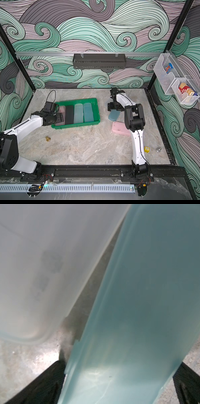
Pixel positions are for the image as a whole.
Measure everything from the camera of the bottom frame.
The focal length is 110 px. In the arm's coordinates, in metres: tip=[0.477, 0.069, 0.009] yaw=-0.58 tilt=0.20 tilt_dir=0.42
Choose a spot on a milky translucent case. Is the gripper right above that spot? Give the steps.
Milky translucent case: at (5, 264)
Going straight down, the gripper lands at: (114, 361)
Error right in the picture ≈ -0.070 m
Error up in the picture ≈ 0.076 m
Picture right, in the arm's axes = (cos(yaw), sin(yaw)) = (cos(-0.58), sin(-0.58)) = (0.836, -0.548)
Picture up, in the arm's axes = (-sin(yaw), cos(yaw)) = (0.548, 0.836)
Move = error right * picture right + error up * picture up = -0.070 * (0.836, -0.548) + 0.076 * (0.548, 0.836) = (-0.017, 0.102) m
New position = tip + move = (0.477, 0.069) + (-0.017, 0.102) = (0.460, 0.171) m
Length of the move = sqrt((-0.017)^2 + 0.102^2) = 0.103 m
Lined up (within 0.02 m)? 0.103 >= 0.02, so no
